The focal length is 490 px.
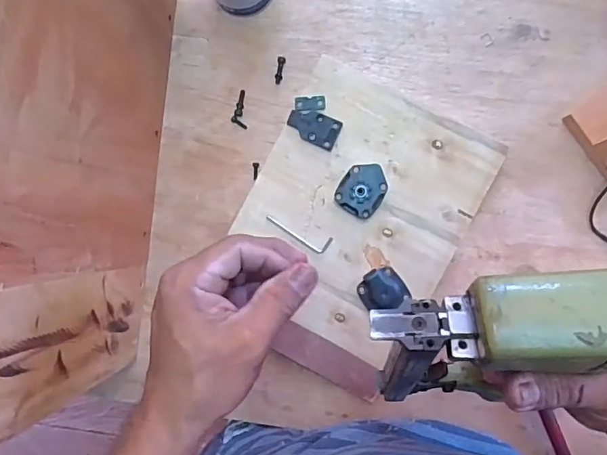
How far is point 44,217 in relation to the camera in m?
0.332

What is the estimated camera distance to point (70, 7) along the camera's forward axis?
334mm

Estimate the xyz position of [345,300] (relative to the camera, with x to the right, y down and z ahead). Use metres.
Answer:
(0.042, 0.073, 0.487)

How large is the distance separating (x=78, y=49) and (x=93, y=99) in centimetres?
3.8

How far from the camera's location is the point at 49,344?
356 mm

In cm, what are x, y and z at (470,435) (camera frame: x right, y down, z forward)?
(15.0, 18.7, 43.7)

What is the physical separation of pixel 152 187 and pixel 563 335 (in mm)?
402

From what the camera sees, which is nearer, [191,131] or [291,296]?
[291,296]

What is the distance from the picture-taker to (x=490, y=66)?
0.484m

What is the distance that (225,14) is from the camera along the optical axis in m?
0.505

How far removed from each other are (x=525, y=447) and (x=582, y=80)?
358 mm

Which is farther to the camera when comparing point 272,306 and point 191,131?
point 191,131

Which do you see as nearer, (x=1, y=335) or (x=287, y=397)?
(x=1, y=335)

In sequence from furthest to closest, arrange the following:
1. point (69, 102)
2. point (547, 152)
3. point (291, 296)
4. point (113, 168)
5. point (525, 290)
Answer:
point (547, 152)
point (113, 168)
point (69, 102)
point (291, 296)
point (525, 290)

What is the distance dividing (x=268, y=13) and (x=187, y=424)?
0.401m

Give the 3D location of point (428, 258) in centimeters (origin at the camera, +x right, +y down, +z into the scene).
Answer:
(12.3, 3.0, 47.9)

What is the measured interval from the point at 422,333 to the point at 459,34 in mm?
355

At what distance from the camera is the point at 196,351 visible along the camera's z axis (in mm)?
268

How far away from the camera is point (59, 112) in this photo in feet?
1.100

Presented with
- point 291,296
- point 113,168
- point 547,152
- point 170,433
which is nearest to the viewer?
point 170,433

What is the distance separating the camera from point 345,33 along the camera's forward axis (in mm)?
494

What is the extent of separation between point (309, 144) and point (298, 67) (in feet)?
0.265

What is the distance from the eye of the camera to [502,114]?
48.1cm
